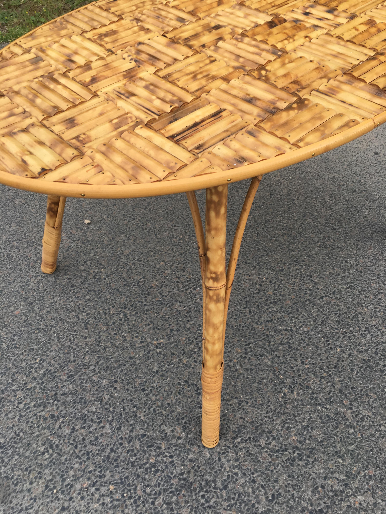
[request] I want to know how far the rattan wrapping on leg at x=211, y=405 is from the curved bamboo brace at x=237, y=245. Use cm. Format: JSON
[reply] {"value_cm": 38}
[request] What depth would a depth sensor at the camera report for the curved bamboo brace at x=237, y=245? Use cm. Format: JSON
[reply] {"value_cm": 154}
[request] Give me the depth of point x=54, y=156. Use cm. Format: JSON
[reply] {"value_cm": 136}
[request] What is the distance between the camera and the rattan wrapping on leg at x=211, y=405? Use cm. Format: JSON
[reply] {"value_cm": 156}
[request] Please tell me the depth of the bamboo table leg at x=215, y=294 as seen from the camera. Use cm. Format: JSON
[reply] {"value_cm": 147}
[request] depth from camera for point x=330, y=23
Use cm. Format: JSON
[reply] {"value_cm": 176}
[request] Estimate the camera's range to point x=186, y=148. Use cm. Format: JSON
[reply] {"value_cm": 135}
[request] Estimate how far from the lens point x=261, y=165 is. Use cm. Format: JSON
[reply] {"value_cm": 130}
